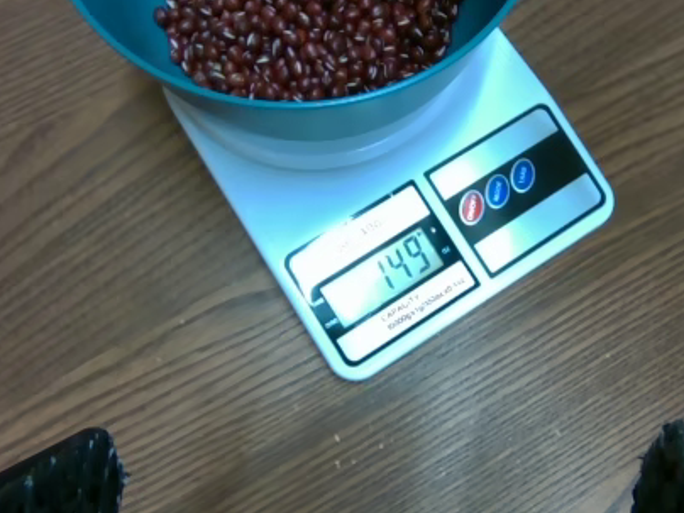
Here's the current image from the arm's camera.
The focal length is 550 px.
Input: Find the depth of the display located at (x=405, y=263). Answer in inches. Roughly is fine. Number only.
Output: 10
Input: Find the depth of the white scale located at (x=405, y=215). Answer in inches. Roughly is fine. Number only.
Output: 10
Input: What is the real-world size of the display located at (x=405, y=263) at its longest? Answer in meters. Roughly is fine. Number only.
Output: 0.05
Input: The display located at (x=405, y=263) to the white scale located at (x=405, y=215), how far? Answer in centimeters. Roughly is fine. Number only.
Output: 2
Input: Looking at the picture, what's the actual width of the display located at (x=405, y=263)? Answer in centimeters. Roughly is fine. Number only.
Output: 2
